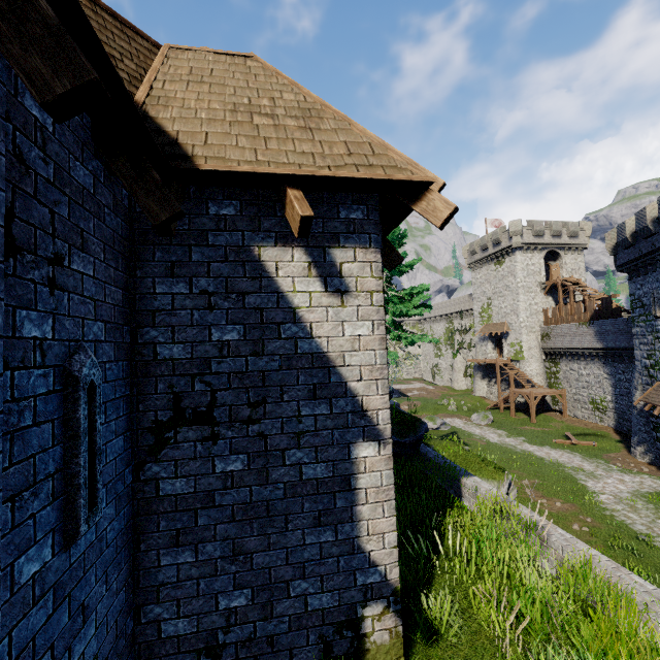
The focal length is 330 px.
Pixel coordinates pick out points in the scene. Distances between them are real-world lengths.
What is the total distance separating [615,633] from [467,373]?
56.8 m

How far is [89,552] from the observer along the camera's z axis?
2719mm

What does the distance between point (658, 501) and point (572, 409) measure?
2024 centimetres

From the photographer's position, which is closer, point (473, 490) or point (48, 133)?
point (48, 133)

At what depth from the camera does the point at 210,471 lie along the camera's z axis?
3.74 m

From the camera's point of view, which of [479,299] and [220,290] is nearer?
[220,290]

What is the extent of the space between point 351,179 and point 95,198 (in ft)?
8.19

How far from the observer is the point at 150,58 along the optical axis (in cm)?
502

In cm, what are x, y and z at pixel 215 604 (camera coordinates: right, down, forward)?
(-128, 305, 367)

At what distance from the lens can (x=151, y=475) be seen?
363cm

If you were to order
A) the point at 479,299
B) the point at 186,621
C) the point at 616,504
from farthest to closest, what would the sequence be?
the point at 479,299 > the point at 616,504 > the point at 186,621

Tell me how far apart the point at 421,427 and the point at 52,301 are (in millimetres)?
11151

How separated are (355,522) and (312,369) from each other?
1916 mm

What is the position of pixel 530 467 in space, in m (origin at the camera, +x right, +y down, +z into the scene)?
(14.11, 9.69, 23.22)

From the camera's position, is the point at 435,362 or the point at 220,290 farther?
the point at 435,362

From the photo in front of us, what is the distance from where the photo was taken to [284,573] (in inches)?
150

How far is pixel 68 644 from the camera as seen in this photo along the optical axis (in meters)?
2.41

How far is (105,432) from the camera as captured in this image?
3049 mm

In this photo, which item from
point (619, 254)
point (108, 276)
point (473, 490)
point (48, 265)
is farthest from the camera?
point (619, 254)

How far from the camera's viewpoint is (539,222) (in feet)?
133

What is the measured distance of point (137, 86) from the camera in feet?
14.2

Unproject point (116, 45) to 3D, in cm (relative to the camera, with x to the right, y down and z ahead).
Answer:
(-287, -382, 443)

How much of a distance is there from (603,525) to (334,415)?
19409 millimetres
